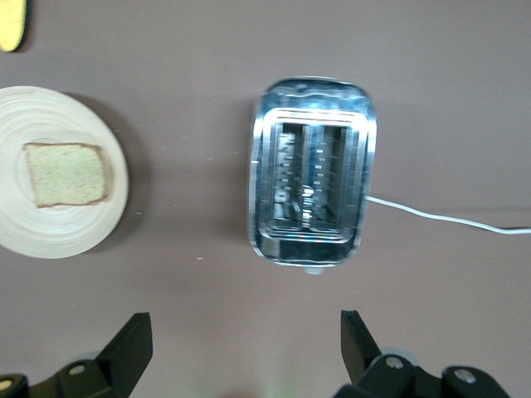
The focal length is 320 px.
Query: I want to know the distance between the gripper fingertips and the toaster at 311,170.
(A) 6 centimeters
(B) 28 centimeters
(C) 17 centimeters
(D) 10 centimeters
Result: (B)
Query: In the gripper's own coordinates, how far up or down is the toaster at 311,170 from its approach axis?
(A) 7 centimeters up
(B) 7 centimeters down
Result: (A)
